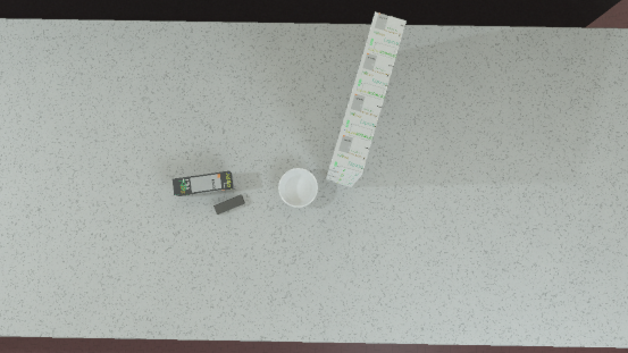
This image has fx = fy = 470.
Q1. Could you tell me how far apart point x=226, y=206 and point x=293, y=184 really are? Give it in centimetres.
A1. 12.1 cm

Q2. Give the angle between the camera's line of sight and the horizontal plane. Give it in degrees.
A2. 83 degrees

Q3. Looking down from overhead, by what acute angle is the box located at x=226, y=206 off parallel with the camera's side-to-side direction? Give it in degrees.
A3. 23 degrees

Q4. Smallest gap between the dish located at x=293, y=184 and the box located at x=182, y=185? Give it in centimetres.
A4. 7.8 cm

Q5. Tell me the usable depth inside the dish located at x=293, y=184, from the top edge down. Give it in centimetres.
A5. 1.9 cm

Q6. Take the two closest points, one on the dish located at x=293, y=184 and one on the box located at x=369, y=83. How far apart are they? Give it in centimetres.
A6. 1.7 cm

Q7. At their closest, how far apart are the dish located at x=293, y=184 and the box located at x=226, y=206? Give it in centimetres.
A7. 6.3 cm

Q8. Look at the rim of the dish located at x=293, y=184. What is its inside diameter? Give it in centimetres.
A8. 6.3 cm

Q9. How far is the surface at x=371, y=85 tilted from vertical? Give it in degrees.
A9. 90 degrees

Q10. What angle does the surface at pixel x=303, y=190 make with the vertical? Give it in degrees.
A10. 89 degrees

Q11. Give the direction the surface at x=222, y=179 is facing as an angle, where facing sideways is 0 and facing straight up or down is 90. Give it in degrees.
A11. 90 degrees

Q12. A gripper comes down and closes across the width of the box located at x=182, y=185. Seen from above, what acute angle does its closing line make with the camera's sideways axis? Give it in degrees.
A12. 79 degrees

